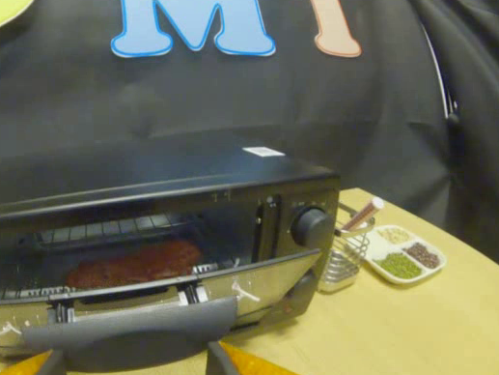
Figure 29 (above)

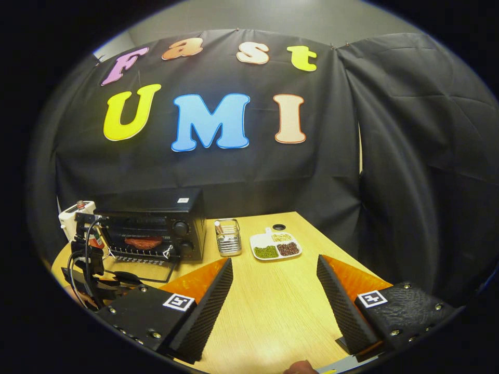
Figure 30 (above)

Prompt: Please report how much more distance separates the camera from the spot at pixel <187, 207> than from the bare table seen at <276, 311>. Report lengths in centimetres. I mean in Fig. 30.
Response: 17.2 centimeters.

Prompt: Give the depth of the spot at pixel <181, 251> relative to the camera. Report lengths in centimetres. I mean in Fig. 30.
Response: 40.6 centimeters.

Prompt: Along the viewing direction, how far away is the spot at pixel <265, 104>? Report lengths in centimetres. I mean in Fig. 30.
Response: 69.6 centimeters.

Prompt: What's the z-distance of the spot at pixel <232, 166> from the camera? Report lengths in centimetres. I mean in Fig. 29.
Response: 26.1 centimeters.

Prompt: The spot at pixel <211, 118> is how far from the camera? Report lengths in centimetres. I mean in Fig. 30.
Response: 67.5 centimeters.

